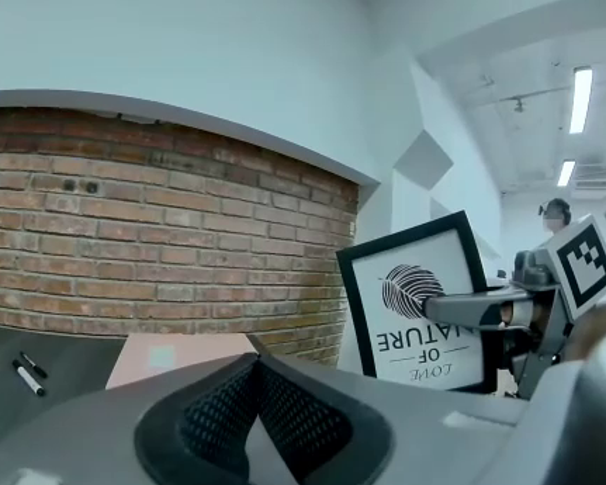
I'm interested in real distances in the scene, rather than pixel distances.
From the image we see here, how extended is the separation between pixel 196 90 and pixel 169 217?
1.221ft

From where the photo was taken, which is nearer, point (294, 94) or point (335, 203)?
point (294, 94)

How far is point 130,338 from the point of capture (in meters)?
0.37

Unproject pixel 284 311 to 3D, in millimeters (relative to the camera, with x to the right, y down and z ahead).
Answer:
(-65, 269, 803)

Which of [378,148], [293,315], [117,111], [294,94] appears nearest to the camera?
[117,111]

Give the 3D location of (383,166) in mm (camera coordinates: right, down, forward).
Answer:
(365, -337, 938)

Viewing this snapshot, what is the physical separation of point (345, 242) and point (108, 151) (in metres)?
0.97

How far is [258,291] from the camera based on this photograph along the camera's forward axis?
2.400ft

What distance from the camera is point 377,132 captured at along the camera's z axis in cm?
95.3

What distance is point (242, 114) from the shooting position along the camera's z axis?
54.8 centimetres

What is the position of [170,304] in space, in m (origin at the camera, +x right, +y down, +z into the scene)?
(-0.394, 0.189, 0.544)

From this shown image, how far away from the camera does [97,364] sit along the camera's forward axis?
0.975 ft

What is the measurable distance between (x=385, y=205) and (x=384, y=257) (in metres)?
0.76

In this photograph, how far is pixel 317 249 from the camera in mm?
898

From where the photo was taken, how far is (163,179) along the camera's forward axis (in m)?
0.53

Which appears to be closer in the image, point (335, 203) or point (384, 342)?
point (384, 342)

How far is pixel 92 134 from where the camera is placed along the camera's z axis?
39.0 cm

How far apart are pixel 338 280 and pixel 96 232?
0.94 metres

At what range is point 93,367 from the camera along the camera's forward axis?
0.926 feet

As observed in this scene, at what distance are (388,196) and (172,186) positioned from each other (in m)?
0.84

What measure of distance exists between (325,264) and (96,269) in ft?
2.76

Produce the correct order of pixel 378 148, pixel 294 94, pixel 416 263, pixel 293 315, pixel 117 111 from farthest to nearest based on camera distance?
pixel 378 148
pixel 293 315
pixel 294 94
pixel 117 111
pixel 416 263

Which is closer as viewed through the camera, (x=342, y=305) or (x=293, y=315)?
(x=293, y=315)
